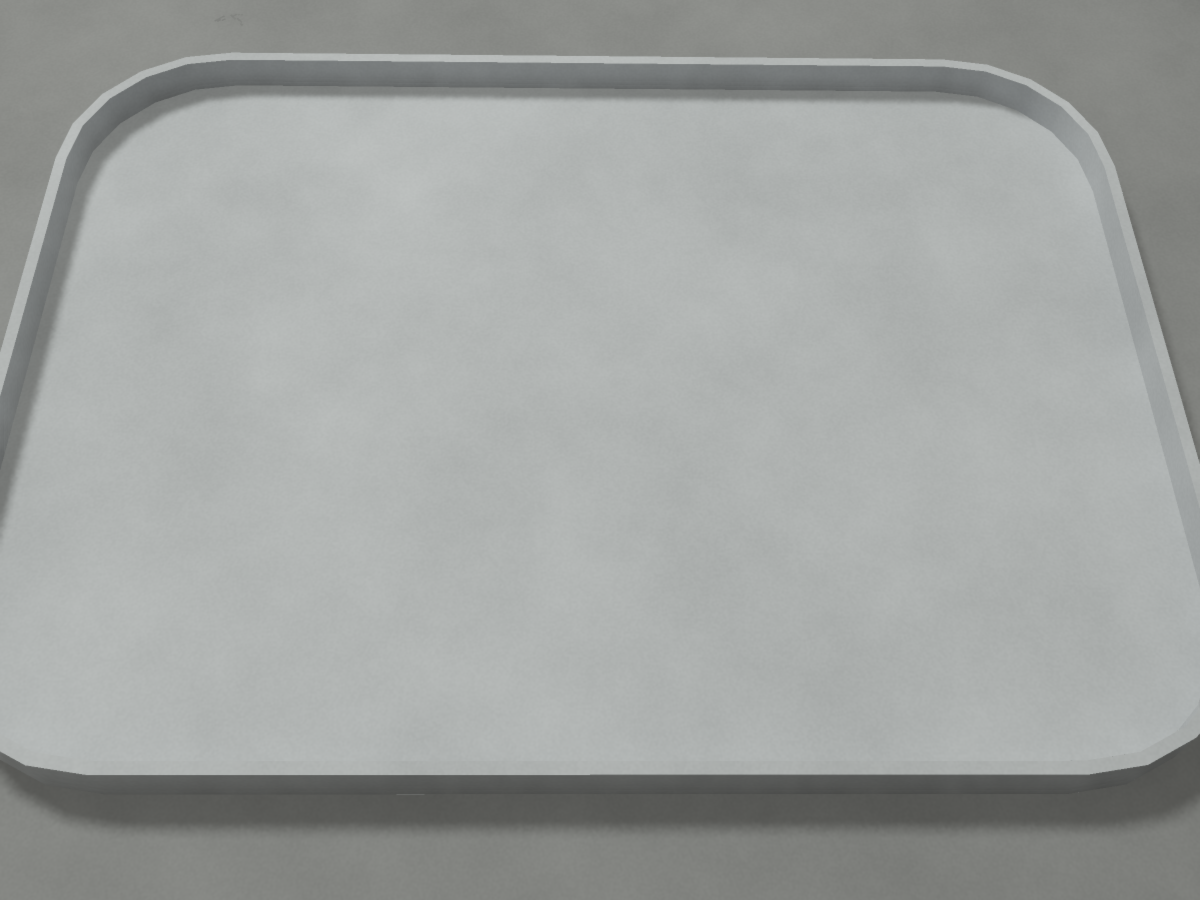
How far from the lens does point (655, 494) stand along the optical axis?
32.2cm

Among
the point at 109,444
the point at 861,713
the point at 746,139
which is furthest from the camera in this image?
the point at 746,139

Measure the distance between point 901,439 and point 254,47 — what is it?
22.7cm

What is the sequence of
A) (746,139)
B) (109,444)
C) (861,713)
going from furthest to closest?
(746,139), (109,444), (861,713)

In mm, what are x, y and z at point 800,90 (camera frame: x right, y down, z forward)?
(59, -106, 396)

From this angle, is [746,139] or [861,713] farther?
[746,139]

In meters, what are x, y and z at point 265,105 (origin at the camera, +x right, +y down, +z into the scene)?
(-0.097, -0.100, 0.389)

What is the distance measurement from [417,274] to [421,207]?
0.93 inches

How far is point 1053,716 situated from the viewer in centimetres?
29.4

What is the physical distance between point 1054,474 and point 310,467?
18.0 centimetres

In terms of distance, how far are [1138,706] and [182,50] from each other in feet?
1.051

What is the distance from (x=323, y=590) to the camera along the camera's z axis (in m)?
0.307

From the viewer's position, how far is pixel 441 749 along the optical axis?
0.943 ft

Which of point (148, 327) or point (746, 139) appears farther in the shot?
point (746, 139)

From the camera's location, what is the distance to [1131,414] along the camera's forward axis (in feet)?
1.105

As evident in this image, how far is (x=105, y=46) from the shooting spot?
1.328 ft

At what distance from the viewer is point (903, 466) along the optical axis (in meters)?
0.327

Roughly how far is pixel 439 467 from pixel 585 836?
95 millimetres

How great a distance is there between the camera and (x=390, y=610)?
305mm

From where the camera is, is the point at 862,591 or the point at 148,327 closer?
the point at 862,591

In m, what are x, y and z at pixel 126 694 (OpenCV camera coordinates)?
(-0.103, 0.053, 0.293)

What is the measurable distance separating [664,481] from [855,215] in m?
0.102

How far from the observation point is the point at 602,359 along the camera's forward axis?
34.3 cm
